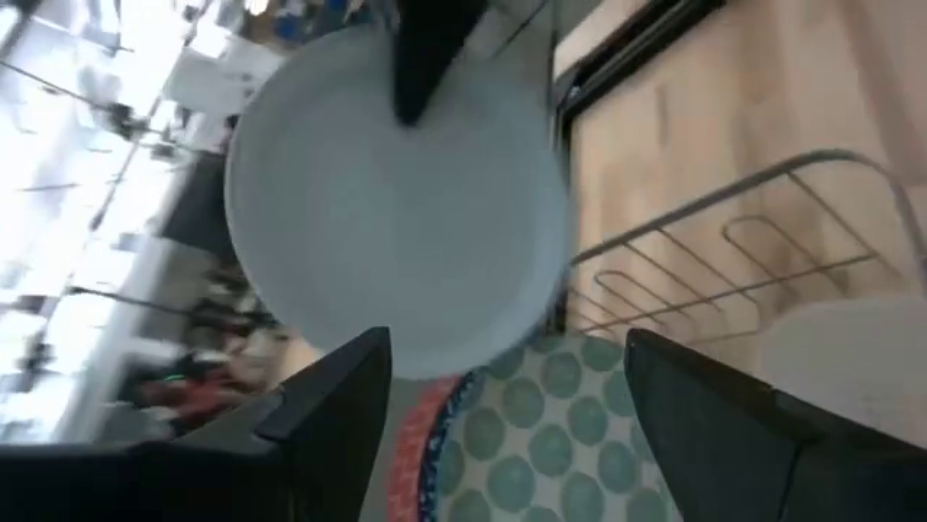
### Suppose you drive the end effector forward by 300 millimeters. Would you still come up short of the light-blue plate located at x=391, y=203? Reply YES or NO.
NO

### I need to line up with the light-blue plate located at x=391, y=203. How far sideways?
55 millimeters to the left

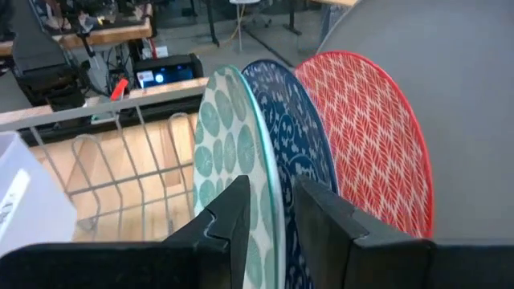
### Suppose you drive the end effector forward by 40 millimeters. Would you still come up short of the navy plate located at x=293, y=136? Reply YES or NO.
NO

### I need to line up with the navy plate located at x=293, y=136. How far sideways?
8 millimeters to the right

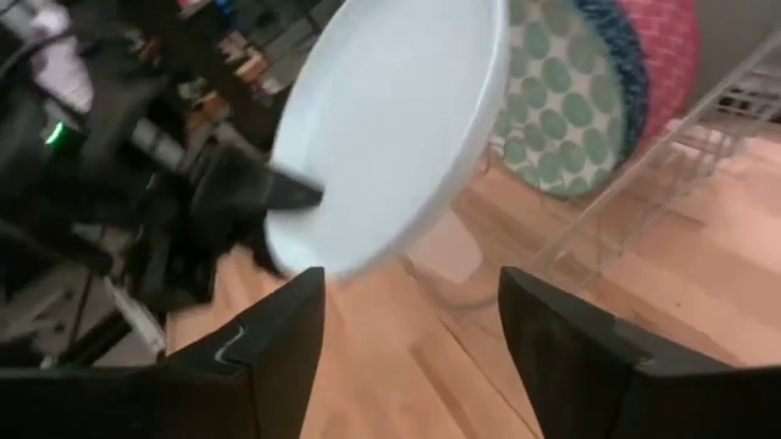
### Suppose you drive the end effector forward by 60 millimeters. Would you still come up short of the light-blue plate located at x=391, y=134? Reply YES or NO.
YES

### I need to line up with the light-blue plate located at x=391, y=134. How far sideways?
9 millimeters to the left

